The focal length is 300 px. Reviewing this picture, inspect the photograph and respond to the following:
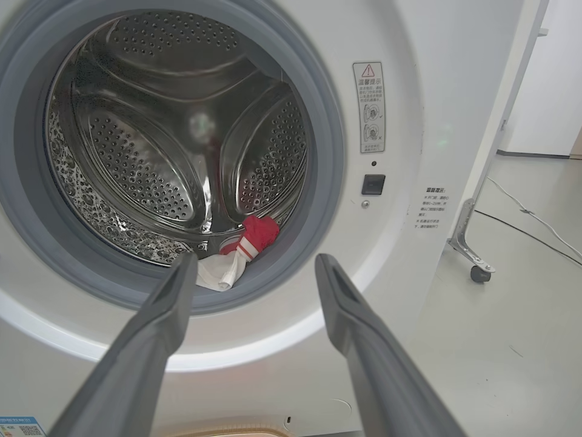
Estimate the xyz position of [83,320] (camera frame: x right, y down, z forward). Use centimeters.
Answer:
(-22.8, 11.2, 29.9)

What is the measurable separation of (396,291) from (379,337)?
303 mm

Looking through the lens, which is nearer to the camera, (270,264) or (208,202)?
(270,264)

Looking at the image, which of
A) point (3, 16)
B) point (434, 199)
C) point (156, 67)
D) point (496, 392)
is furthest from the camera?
point (496, 392)

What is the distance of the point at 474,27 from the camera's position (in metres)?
0.23

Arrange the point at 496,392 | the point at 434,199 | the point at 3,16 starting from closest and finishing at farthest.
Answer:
the point at 3,16
the point at 434,199
the point at 496,392

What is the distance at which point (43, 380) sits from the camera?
0.32 meters

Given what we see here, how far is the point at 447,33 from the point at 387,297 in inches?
10.34

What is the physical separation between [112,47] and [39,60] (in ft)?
1.09

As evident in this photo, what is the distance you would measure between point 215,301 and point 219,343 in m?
0.06

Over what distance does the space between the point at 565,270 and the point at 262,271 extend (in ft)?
4.52

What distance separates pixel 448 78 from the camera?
0.25 m

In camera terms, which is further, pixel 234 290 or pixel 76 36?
pixel 234 290

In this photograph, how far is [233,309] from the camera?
0.34 metres

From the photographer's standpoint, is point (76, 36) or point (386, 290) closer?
point (76, 36)

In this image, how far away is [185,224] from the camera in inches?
24.86

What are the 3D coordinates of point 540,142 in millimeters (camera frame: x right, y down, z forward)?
(2093, -633, 2656)

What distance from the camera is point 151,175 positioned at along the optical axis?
1.915ft

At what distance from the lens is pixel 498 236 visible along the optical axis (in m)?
1.36

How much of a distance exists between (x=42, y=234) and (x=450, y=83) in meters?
0.39

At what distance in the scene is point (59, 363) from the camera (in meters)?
0.31

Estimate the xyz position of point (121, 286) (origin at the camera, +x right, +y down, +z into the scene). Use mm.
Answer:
(-182, 74, 299)

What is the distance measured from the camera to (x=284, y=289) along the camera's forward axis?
0.34 m
